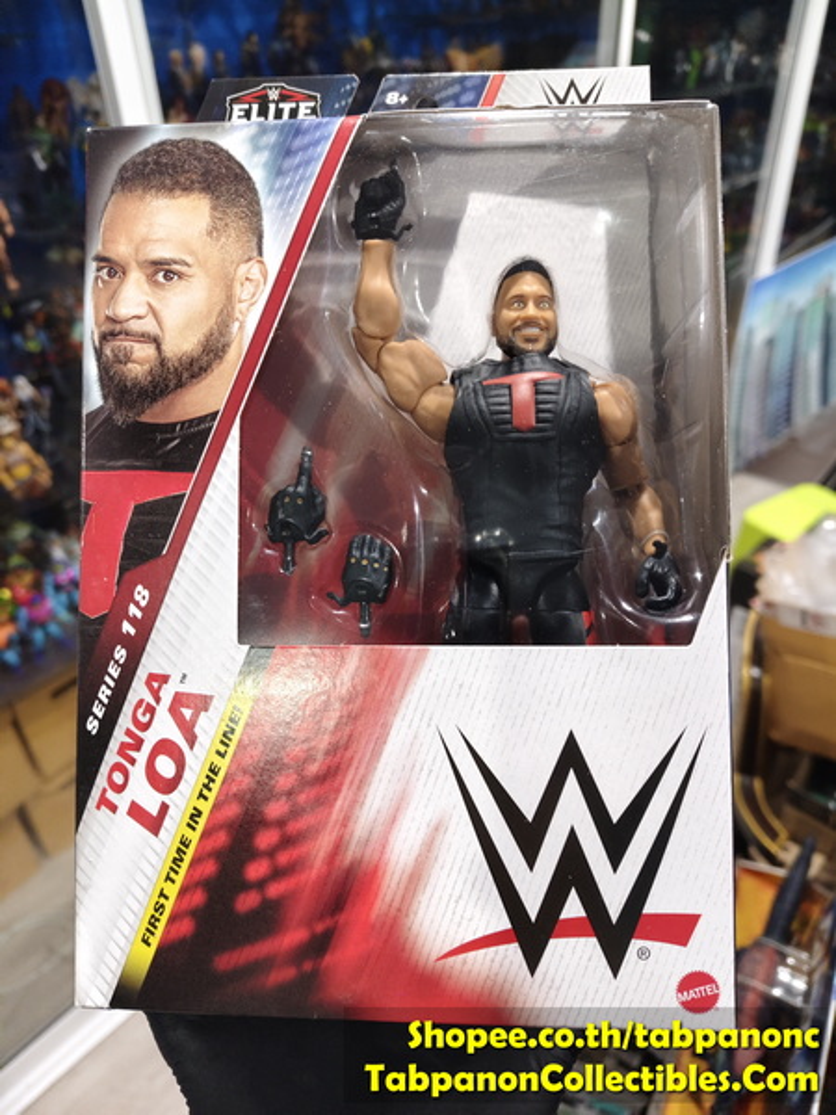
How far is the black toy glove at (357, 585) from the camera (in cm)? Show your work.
Edge pixels: (394, 550), (359, 632)
Real size ≈ 2.4 cm
Size in pixels = √((394 − 359)² + (632 − 550)²) = 89 px
Focal length ≈ 740 px
Distance from the camera = focal length × real size ÷ size in pixels = 740 × 2.4 ÷ 89 = 20.0 cm
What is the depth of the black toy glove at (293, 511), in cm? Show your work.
Edge pixels: (305, 447), (289, 574)
Real size ≈ 3.4 cm
Size in pixels = √((305 − 289)² + (574 − 447)²) = 128 px
Distance from the camera = focal length × real size ÷ size in pixels = 740 × 3.4 ÷ 128 = 19.7 cm
